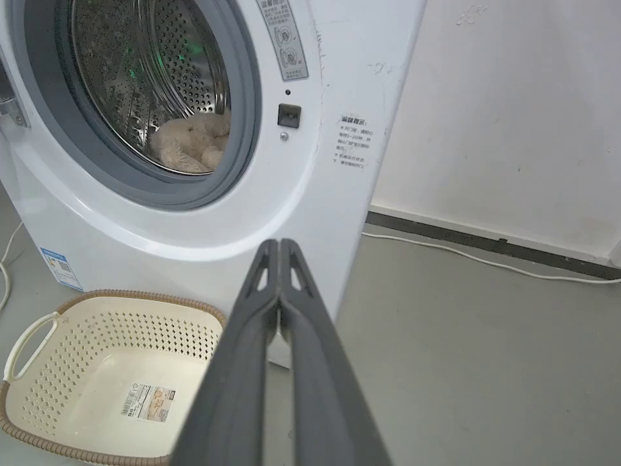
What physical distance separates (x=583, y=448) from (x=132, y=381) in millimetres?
803

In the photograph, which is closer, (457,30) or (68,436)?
(68,436)

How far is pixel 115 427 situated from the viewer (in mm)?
482

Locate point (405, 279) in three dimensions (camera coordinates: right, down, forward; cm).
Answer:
(23.7, 11.7, 84.1)

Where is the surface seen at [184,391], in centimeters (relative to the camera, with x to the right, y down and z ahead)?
(-22.8, 28.7, 54.5)

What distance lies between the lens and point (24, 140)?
0.43 m

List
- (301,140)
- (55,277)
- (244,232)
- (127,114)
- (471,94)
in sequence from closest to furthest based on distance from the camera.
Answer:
(301,140) < (244,232) < (127,114) < (55,277) < (471,94)

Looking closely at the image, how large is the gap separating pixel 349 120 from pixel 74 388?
622 mm

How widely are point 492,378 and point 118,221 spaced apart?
760 mm

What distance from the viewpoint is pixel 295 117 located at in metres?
0.32

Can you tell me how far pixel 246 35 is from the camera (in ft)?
0.93

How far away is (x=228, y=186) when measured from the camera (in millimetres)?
388

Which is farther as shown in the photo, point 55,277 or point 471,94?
point 471,94

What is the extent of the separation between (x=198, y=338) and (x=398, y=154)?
2.147 ft

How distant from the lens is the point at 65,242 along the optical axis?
1.758 feet

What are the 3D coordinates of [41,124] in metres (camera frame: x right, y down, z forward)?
(-0.393, -0.159, 0.407)

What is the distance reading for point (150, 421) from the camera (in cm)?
49.9

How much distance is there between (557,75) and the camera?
675 millimetres

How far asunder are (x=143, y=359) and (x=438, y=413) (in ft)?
1.83

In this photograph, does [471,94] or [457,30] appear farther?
[471,94]

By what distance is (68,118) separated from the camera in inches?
16.24

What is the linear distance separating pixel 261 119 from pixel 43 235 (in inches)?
20.78

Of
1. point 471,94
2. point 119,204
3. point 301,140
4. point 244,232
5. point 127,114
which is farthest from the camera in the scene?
point 471,94
